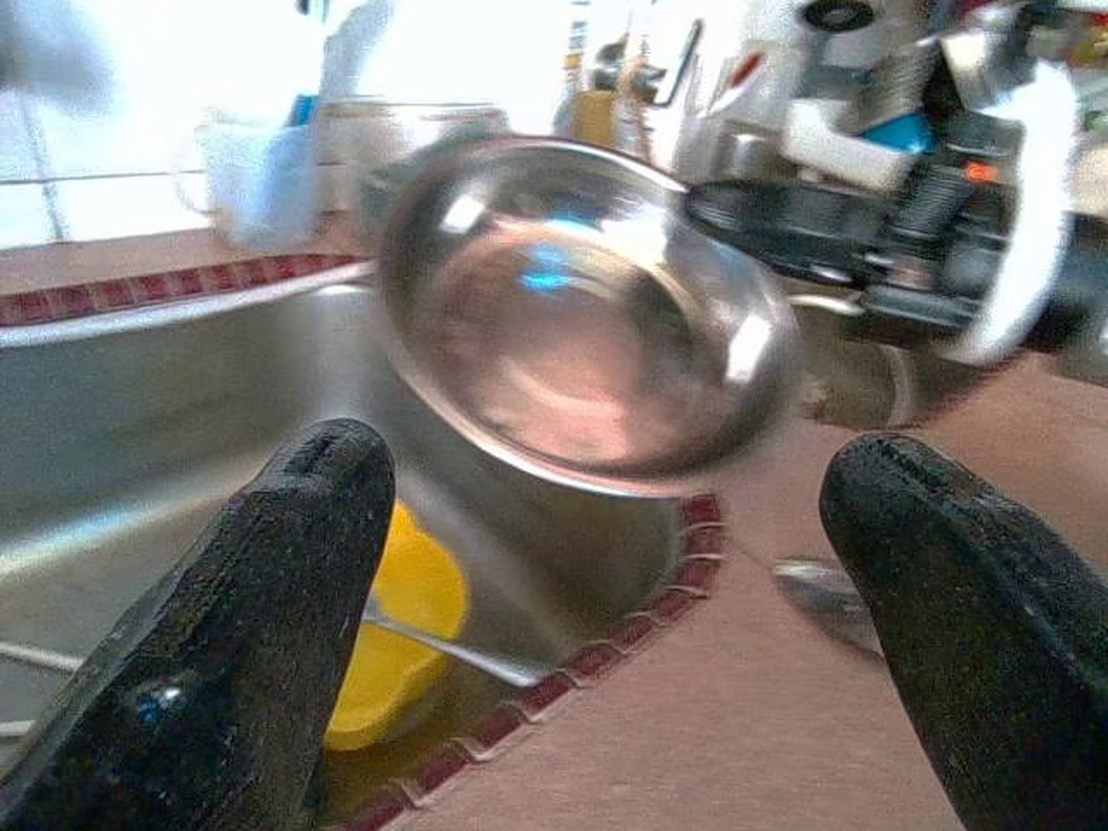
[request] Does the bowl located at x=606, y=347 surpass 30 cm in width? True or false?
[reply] False
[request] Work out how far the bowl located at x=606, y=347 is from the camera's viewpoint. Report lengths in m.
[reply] 0.255
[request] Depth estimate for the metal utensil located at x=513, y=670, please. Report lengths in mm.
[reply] 332
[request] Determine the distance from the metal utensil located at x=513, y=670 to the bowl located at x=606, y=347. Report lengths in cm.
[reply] 17.1
